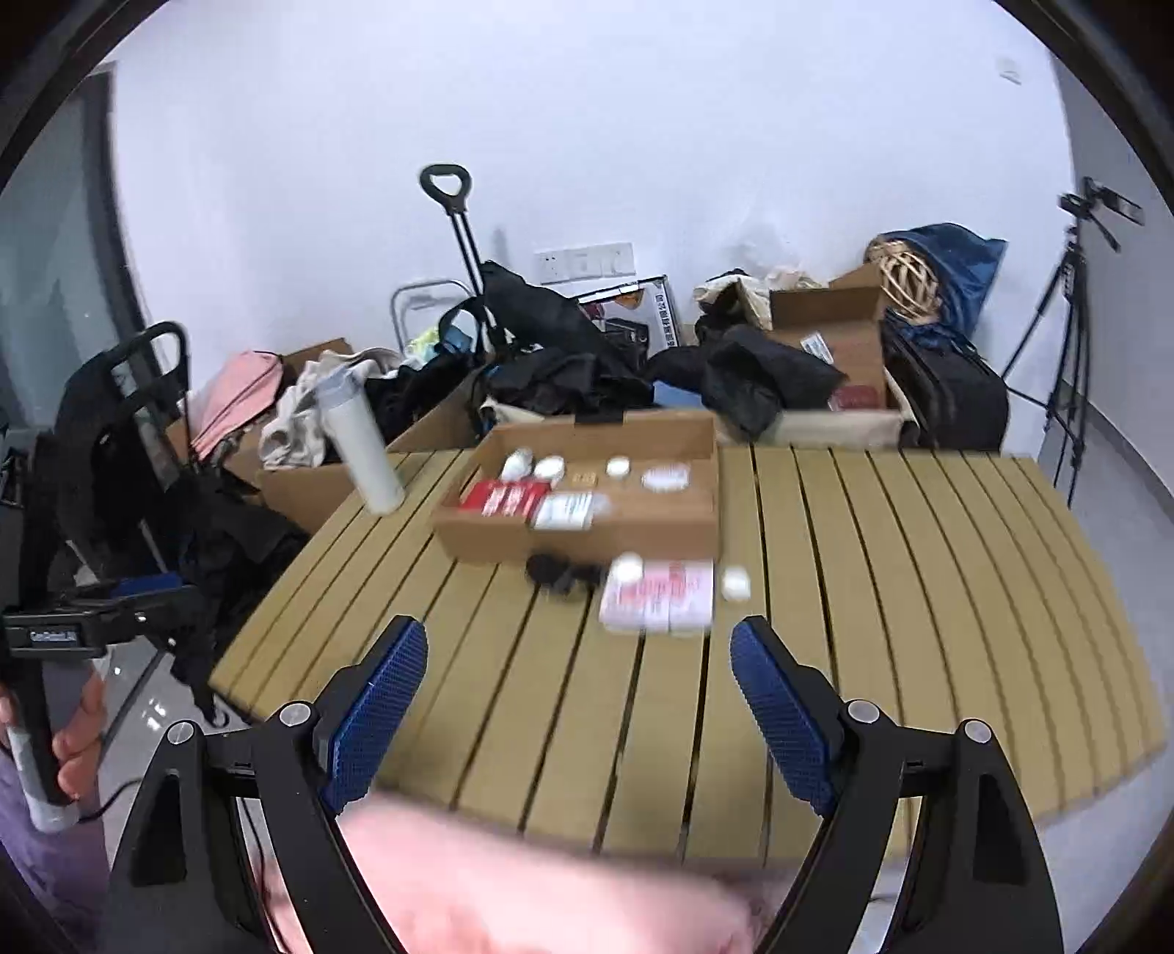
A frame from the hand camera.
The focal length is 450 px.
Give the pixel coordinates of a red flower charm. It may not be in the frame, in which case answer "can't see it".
can't see it
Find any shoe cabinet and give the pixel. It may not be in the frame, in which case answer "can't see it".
can't see it
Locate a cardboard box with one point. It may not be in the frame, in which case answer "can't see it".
(x=580, y=533)
